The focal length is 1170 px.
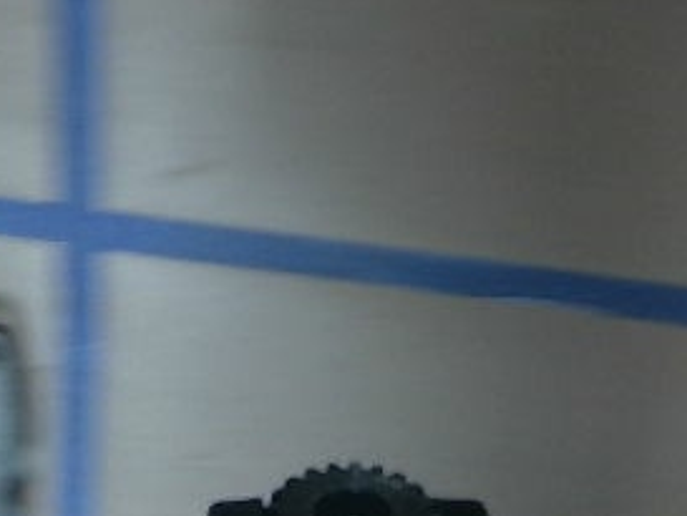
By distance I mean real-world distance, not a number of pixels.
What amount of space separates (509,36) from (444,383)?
8.6 centimetres

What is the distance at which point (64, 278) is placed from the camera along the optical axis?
10.64 inches

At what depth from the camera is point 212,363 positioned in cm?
28.1

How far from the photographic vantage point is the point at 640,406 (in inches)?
11.25

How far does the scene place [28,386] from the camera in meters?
0.282

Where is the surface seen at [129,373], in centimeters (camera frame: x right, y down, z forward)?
(-5.2, 2.8, 28.2)

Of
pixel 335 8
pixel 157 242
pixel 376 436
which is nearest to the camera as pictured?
pixel 335 8

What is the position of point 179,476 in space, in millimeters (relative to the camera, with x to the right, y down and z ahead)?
(-41, 54, 295)

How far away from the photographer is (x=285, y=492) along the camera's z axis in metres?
0.156

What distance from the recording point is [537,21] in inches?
9.60

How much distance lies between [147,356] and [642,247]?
0.117 metres

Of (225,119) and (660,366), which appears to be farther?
(660,366)

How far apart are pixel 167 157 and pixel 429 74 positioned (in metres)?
0.060

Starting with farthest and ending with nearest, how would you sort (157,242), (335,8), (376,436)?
(376,436) → (157,242) → (335,8)

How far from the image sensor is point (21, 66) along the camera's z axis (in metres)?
0.247

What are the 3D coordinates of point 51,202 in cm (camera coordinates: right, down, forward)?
(-6.6, -1.2, 26.2)

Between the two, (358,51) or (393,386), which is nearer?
(358,51)

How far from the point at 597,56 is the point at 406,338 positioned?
0.078 meters

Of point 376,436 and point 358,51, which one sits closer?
point 358,51

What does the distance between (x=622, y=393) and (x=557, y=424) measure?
0.017 metres

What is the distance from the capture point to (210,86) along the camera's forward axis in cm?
25.0

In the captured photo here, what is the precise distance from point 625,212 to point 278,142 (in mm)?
78

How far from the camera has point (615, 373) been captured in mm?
282
